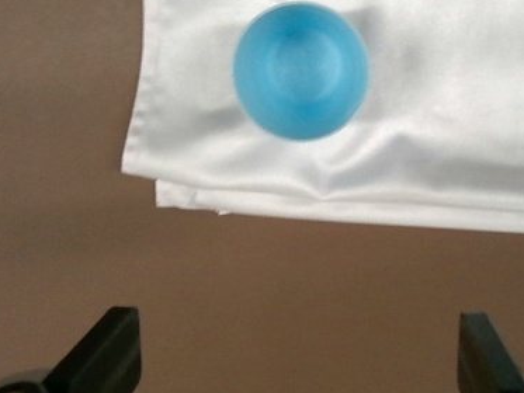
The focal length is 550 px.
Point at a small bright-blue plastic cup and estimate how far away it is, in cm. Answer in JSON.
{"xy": [299, 62], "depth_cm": 29.7}
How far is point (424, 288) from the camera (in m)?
0.408
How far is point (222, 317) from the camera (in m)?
0.410
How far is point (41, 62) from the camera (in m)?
0.376
